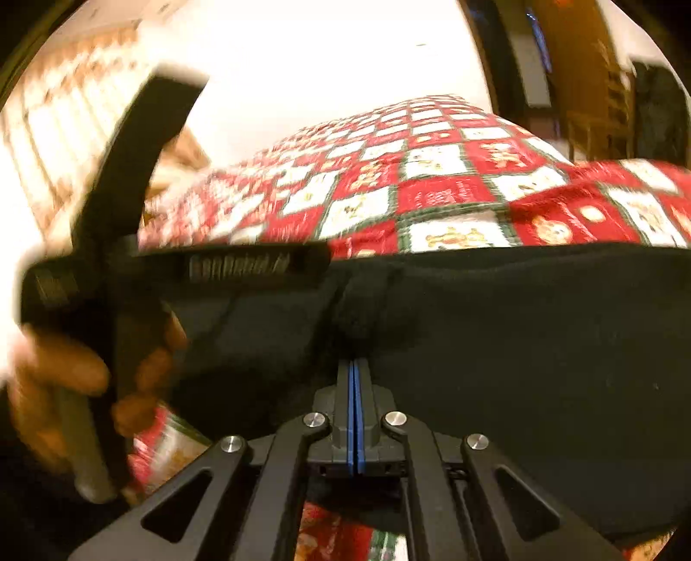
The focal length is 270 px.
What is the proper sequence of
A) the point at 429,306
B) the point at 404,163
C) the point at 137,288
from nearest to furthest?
the point at 137,288
the point at 429,306
the point at 404,163

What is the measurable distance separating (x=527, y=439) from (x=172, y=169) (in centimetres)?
246.3

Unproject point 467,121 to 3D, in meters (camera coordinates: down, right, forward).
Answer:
(-0.395, 0.268, 0.457)

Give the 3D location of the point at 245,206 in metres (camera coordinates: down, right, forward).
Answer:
(-0.189, -0.215, 0.505)

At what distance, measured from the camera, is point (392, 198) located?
0.894 ft

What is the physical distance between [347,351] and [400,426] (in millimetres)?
66

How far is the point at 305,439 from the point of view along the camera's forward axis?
70mm

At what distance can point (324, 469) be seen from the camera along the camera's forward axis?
6.5cm

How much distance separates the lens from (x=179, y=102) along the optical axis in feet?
0.22

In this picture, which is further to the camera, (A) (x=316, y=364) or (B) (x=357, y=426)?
(A) (x=316, y=364)

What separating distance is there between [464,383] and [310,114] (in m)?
2.53

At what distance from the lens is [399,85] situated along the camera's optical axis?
1.72 metres

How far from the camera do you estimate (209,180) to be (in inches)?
62.68

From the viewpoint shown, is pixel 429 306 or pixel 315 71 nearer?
pixel 429 306

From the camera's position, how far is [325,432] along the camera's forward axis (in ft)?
0.25

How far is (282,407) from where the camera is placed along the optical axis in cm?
13.0

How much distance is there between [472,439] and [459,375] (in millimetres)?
45

